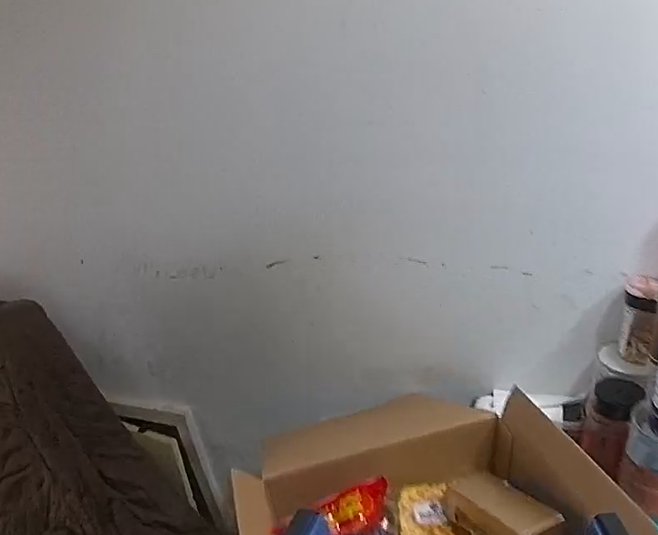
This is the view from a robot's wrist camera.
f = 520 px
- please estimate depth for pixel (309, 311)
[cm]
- 71.9 cm
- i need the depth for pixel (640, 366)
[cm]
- 48.6 cm
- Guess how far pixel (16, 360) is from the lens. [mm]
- 676 mm
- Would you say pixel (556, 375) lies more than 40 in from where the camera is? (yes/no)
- no
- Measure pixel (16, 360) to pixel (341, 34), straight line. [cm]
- 63.1 cm
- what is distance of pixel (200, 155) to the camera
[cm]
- 71.5 cm
